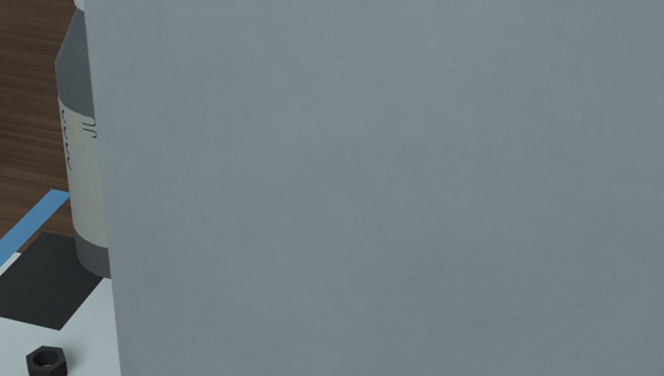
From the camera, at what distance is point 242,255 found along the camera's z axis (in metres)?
0.285

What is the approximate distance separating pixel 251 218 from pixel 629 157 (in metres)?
0.093

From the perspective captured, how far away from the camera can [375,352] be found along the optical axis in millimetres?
284

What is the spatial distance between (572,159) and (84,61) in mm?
222

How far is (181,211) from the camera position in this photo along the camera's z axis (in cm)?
28.5

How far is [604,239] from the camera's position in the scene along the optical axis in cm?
24.4

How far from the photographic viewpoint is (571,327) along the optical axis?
258 mm

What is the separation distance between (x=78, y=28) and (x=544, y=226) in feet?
0.724

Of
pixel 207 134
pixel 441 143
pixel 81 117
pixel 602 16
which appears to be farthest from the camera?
pixel 81 117

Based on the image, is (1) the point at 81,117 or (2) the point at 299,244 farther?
(1) the point at 81,117

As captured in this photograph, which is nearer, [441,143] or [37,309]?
[441,143]

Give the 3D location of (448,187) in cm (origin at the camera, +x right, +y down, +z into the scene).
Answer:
(2.6, 0.0, 25.2)

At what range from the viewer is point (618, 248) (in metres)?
0.243

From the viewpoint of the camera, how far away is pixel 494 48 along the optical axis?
0.231 m

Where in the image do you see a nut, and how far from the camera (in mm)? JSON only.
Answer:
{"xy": [47, 359], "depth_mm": 405}

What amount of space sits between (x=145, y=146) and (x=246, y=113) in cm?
3.2

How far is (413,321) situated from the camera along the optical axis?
274 millimetres

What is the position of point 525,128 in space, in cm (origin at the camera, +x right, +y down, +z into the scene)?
(4.0, -1.2, 23.8)
